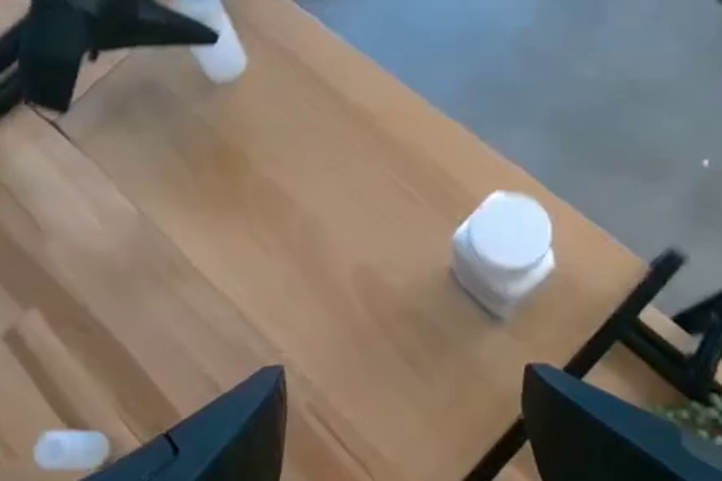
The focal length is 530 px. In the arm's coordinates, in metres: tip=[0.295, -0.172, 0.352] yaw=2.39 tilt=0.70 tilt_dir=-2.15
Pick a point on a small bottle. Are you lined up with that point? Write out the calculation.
Small bottle: at (503, 264)
Spot straight below the gripper: (433, 444)
Gap right in the picture ~ 0.037 m
Gap up in the picture ~ 0.077 m
Picture right, in the arm's axes = (cos(yaw), sin(yaw)) = (cos(2.39), sin(2.39)) = (-0.731, 0.683)
Picture up, in the arm's axes = (-sin(yaw), cos(yaw)) = (-0.683, -0.731)
Move = gap right * picture right + gap up * picture up = 0.037 * (-0.731, 0.683) + 0.077 * (-0.683, -0.731) = (-0.080, -0.031) m
Goal = tip + move = (0.295, -0.172) + (-0.080, -0.031) = (0.215, -0.203) m
Length of the move = sqrt((-0.080)**2 + (-0.031)**2) = 0.086 m
Lined up (within 0.02 m)? 0.086 >= 0.02, so no
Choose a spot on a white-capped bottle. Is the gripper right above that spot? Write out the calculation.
White-capped bottle: at (223, 56)
Spot straight below the gripper: (433, 444)
Gap right in the picture ~ -0.140 m
Gap up in the picture ~ 0.270 m
Picture right, in the arm's axes = (cos(yaw), sin(yaw)) = (cos(2.39), sin(2.39)) = (-0.731, 0.683)
Picture up, in the arm's axes = (-sin(yaw), cos(yaw)) = (-0.683, -0.731)
Move = gap right * picture right + gap up * picture up = -0.140 * (-0.731, 0.683) + 0.270 * (-0.683, -0.731) = (-0.082, -0.293) m
Goal = tip + move = (0.295, -0.172) + (-0.082, -0.293) = (0.213, -0.465) m
Length of the move = sqrt((-0.082)**2 + (-0.293)**2) = 0.304 m
Lined up (within 0.02 m)? 0.304 >= 0.02, so no
